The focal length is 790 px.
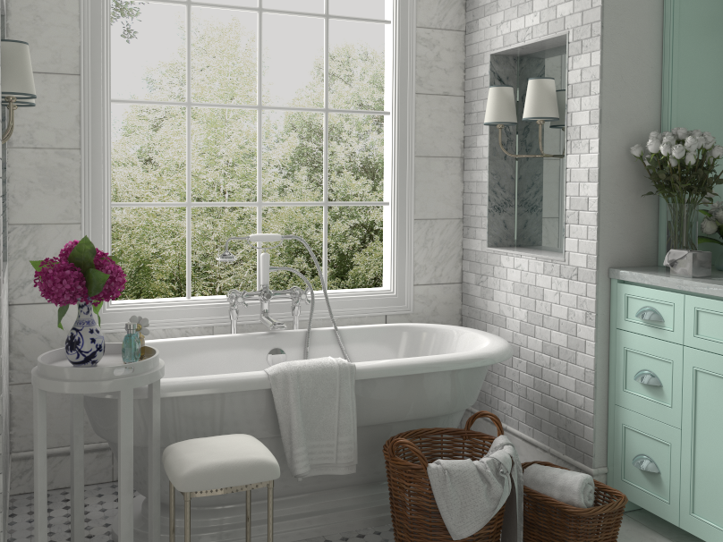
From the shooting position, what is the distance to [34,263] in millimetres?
2792

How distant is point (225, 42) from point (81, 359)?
701 cm

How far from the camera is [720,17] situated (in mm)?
3718

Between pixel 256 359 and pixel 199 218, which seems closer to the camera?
pixel 256 359

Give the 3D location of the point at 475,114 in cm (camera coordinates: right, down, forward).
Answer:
(66, -91, 455)

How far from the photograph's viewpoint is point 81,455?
10.0ft

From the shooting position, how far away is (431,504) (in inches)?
119

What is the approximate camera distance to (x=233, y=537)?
3379 mm

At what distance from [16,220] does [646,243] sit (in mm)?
2999

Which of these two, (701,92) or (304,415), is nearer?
(304,415)

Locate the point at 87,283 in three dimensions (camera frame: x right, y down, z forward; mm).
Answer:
(-948, 44, 2751)

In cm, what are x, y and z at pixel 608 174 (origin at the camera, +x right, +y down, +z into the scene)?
(114, -44, 363)

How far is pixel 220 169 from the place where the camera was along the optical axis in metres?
9.25

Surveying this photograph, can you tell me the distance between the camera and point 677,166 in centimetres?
348

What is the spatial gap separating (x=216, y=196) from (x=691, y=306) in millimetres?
6823

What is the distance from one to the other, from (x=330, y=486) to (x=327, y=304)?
3.24 feet

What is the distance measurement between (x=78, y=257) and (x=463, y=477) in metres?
1.58

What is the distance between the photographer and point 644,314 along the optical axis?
3.45m

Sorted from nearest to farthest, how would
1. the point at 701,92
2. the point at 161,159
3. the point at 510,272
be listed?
the point at 701,92 → the point at 510,272 → the point at 161,159

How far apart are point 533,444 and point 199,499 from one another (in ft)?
5.85

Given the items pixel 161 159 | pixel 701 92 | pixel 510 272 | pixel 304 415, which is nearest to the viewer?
pixel 304 415

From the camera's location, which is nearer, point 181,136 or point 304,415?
point 304,415

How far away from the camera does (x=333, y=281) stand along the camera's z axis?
995 cm
